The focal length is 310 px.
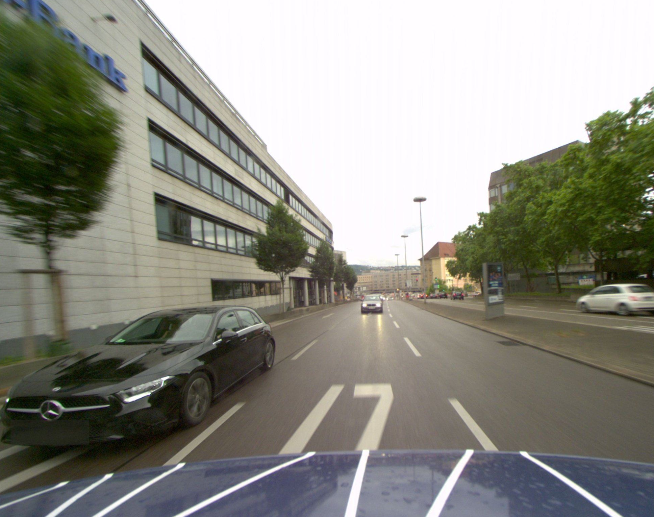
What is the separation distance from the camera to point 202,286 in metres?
20.0

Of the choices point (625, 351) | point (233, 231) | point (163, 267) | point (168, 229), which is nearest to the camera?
point (625, 351)

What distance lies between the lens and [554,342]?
746cm

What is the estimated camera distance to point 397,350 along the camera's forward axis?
8.21m

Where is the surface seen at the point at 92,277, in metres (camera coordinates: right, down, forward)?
(-8.93, 0.86, 13.15)

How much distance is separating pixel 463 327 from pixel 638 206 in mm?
24370

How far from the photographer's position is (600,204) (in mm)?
23048

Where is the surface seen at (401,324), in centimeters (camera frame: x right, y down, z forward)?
(378, 332, 1493)

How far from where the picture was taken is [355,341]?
34.1ft

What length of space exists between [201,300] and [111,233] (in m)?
6.60

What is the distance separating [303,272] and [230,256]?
19.9 metres

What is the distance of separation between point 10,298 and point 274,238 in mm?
12929

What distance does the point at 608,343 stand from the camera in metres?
6.60

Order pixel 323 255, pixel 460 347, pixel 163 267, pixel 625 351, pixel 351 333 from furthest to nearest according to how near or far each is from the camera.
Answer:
pixel 323 255 > pixel 163 267 > pixel 351 333 > pixel 460 347 > pixel 625 351

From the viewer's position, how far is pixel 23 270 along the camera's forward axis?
10999 mm

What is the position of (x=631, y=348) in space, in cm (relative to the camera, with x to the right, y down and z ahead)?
(689, 200, 594)

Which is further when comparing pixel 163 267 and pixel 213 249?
pixel 213 249

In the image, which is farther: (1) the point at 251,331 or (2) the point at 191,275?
(2) the point at 191,275

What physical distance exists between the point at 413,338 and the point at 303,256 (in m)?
13.7

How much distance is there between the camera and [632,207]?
72.8 ft

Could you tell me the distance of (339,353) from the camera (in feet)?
28.0

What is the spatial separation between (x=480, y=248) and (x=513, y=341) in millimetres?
46336

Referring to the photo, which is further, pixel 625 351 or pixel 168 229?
pixel 168 229
